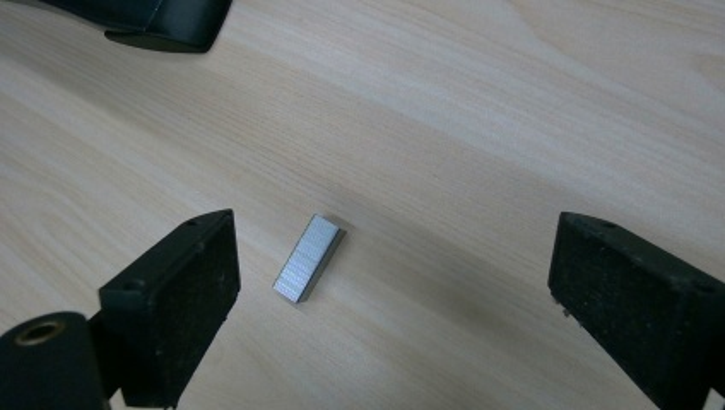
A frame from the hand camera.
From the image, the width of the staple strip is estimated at 0.014 meters.
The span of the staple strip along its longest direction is 0.034 meters.
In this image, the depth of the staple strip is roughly 0.145 meters.
